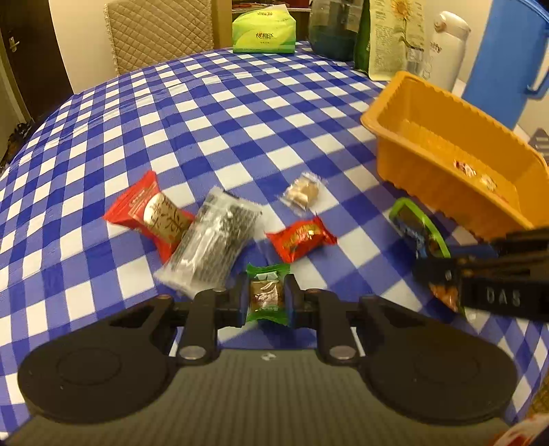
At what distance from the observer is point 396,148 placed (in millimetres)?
194

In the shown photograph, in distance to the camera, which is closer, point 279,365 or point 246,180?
point 279,365

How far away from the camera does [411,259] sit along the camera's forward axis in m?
0.187

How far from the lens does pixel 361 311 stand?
0.086 meters

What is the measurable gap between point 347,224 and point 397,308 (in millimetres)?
132

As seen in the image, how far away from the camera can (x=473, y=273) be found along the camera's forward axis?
10.1 centimetres

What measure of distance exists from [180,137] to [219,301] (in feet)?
0.762

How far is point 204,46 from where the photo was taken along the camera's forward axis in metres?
0.882

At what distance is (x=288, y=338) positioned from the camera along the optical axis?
0.497 ft

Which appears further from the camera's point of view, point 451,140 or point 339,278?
point 451,140

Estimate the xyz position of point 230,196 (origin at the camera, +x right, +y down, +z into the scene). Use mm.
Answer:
(-29, -16, 198)

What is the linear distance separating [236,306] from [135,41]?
110.4 centimetres

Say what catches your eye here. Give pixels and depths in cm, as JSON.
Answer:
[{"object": "small green-wrapped snack", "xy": [267, 295], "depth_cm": 14.2}]

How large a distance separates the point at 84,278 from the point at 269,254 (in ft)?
0.509

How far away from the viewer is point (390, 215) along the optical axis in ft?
0.628

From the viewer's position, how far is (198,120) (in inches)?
11.66

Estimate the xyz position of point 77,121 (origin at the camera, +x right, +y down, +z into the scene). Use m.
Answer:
(-0.321, -0.160, 0.319)

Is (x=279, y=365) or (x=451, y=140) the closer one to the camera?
(x=279, y=365)
